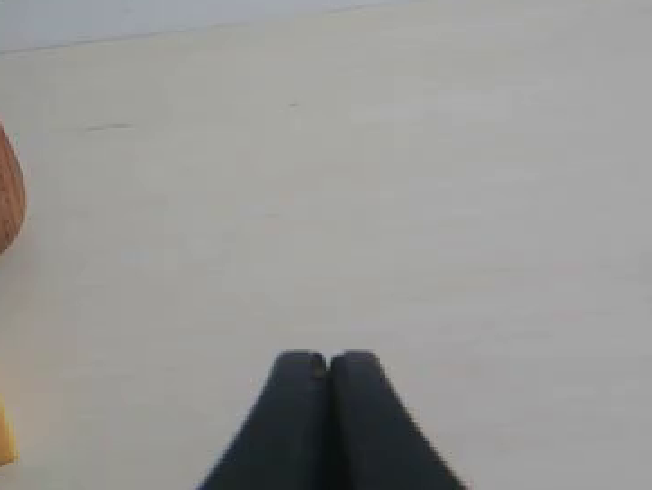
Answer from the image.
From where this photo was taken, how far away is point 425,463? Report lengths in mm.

Looks like 90 mm.

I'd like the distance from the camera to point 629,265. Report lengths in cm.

Its depth is about 39.5 cm.

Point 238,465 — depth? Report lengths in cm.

Around 8.9 cm.

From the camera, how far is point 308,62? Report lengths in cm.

Depth: 57.9 cm.

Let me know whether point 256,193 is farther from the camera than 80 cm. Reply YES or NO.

NO.

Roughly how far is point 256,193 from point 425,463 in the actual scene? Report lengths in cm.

Looks like 37.8 cm.

